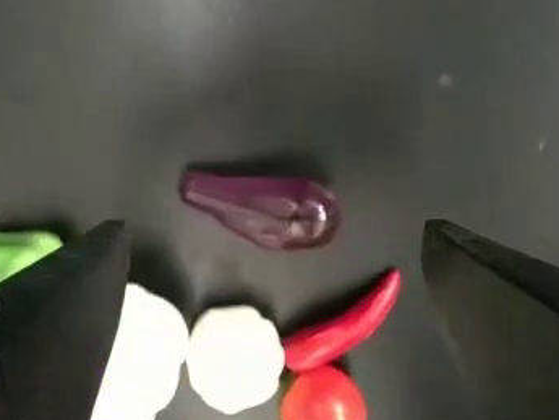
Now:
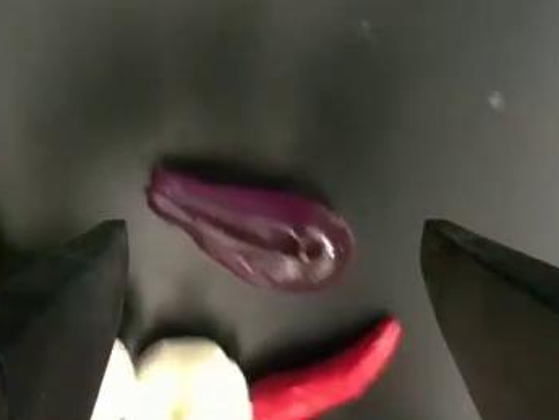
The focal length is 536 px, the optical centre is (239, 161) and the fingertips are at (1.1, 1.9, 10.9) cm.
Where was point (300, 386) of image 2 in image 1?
[323, 333]
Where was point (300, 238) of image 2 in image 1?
[300, 208]
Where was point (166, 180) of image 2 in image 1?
[191, 180]
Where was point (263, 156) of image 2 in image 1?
[273, 151]
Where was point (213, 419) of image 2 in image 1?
[252, 367]
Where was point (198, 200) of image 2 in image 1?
[218, 191]
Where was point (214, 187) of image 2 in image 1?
[229, 179]
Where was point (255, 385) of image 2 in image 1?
[285, 335]
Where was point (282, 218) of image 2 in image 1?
[285, 195]
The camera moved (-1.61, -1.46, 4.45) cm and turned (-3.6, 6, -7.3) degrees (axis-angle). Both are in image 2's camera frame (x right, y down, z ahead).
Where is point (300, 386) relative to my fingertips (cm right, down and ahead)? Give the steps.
Same point in image 1: (323, 333)
Lens distortion: small
Without the rotation = (323, 333) rotated by (3.6, -6, 7.3) degrees = (246, 301)
Parallax in y = 301 - 386 = -85 px
Pixels from centre = 301 - 161 = 140 px
Depth = (focal length * move down - pixels from centre * move ahead) / parallax = (536 * (-1.46) - 140 * 4.45) / (-85) = (-782.56 - 623) / (-85) = -1405.56 / (-85) = 16.5 cm
Right of the camera = (x - centre x) * depth / focal length = (300 - 239) * 16.5 / 536 = 1.9 cm
Down from the camera = (y - centre y) * depth / focal length = (386 - 161) * 16.5 / 536 = 6.9 cm
Offset = (right, down, depth) - fingertips = (1.9, 6.9, 16.5) - (1.1, 1.9, 10.9) = (0.8, 5.0, 5.6) cm
Would the fingertips close on that exact spot? no
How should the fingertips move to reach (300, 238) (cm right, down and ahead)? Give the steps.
Same point in image 1: (300, 208)
Lens distortion: small
Without the rotation = (300, 208) rotated by (3.6, -6, 7.3) degrees = (239, 178)
Parallax in x = 239 - 300 = -61 px
Pixels from centre = 239 - 239 = 0 px
Depth = (focal length * move right - pixels from centre * move ahead) / parallax = (536 * (-1.61) - 0 * 4.45) / (-61) = (-862.96 - 0) / (-61) = -862.96 / (-61) = 14.1 cm
Right of the camera = (x - centre x) * depth / focal length = (300 - 239) * 14.1 / 536 = 1.6 cm
Down from the camera = (y - centre y) * depth / focal length = (238 - 161) * 14.1 / 536 = 2.0 cm
Offset = (right, down, depth) - fingertips = (1.6, 2.0, 14.1) - (1.1, 1.9, 10.9) = (0.5, 0.1, 3.2) cm
Would the fingertips close on that exact spot? no
